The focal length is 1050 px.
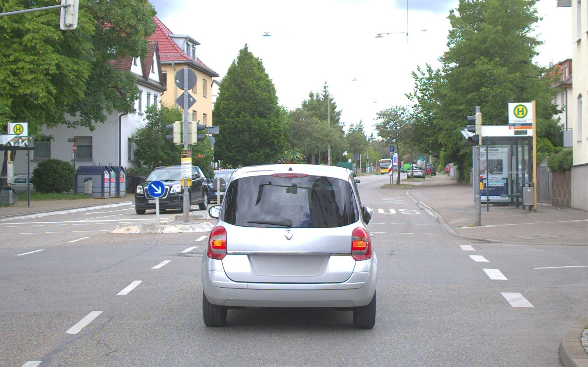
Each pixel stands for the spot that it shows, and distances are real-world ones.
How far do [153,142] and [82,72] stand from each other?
1597 centimetres

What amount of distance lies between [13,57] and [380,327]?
128 feet

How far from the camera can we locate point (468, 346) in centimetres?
949

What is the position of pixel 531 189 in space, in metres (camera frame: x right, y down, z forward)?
(7.85, 0.32, 34.35)

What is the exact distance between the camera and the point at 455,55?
7271cm

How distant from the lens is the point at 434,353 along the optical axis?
8.99m

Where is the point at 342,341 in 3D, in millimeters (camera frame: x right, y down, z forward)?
(460, 1465, 9576)

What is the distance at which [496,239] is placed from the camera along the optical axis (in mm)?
24331

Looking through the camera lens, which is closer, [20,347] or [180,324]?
[20,347]

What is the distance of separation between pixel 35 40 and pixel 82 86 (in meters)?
3.68

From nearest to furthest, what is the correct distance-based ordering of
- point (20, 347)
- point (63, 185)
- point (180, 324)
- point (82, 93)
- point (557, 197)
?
point (20, 347)
point (180, 324)
point (557, 197)
point (82, 93)
point (63, 185)

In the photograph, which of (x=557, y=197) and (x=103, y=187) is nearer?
(x=557, y=197)

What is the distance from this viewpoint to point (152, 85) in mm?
66444

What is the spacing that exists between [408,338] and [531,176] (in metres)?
25.6

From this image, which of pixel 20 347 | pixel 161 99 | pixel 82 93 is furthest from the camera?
pixel 161 99

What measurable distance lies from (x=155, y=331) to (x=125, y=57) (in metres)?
44.5

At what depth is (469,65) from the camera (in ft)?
232

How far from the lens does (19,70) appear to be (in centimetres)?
4499

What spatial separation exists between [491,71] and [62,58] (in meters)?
31.0

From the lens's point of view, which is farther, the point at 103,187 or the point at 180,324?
the point at 103,187

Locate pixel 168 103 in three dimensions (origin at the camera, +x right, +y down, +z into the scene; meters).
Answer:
(-8.38, -5.13, 71.10)

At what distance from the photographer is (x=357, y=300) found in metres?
9.19

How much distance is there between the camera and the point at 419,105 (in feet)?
241
